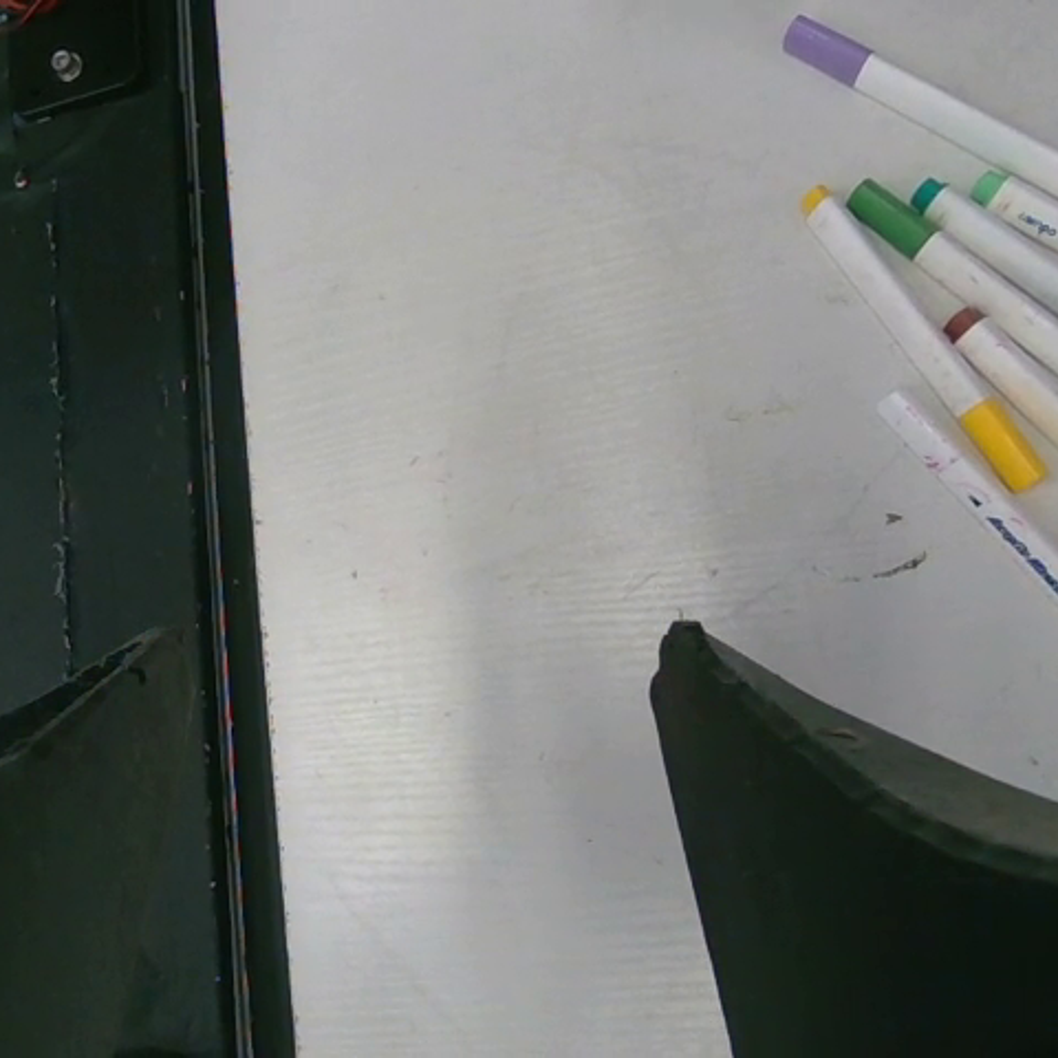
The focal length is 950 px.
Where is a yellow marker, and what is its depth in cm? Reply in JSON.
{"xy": [981, 417], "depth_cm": 30.2}
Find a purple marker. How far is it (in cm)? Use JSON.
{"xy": [821, 45], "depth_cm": 33.4}
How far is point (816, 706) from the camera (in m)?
0.11
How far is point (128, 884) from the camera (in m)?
0.12
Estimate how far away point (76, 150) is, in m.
0.43
